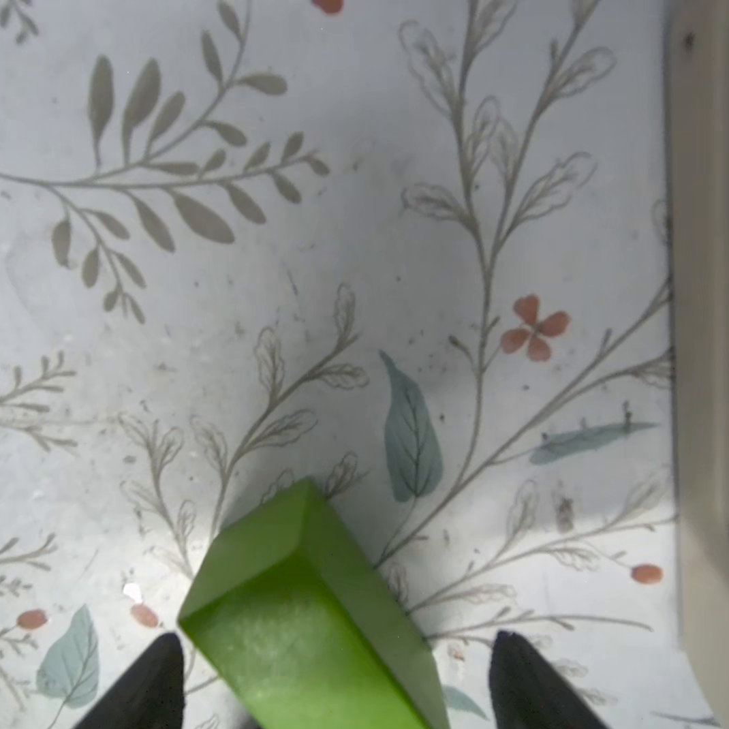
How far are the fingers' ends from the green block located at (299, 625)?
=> Approximately 14 millimeters.
